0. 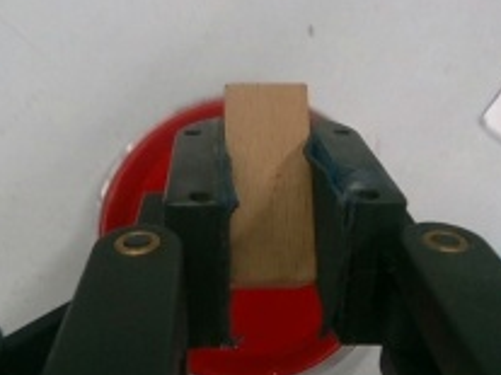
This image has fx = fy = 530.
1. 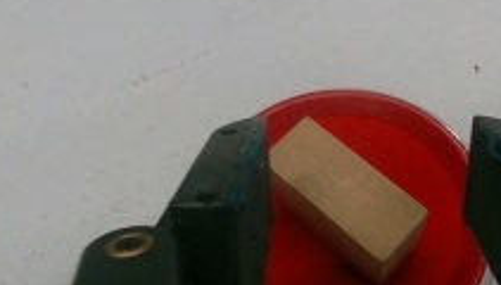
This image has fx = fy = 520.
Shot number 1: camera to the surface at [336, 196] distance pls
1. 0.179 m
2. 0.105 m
2. 0.105 m

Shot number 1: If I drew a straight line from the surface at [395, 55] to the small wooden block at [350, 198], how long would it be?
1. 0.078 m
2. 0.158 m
1. 0.078 m

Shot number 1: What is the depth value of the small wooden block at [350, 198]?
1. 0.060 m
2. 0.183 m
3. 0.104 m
3. 0.104 m

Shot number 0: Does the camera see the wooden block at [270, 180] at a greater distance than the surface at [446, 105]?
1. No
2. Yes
1. No

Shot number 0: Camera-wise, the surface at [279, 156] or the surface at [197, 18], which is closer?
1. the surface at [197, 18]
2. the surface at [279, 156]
2. the surface at [279, 156]

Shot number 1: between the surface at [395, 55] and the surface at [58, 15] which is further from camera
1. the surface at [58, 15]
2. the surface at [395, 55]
1. the surface at [58, 15]

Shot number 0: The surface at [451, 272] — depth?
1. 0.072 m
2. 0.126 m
1. 0.072 m

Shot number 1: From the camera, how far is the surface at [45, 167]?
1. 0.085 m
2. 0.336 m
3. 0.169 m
3. 0.169 m

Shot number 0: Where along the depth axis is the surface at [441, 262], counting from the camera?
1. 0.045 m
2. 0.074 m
2. 0.074 m

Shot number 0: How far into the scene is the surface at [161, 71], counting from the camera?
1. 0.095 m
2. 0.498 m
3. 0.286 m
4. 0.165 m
4. 0.165 m

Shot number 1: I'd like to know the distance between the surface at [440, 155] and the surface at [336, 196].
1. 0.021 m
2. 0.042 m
2. 0.042 m

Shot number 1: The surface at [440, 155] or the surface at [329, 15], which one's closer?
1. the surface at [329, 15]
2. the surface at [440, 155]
2. the surface at [440, 155]

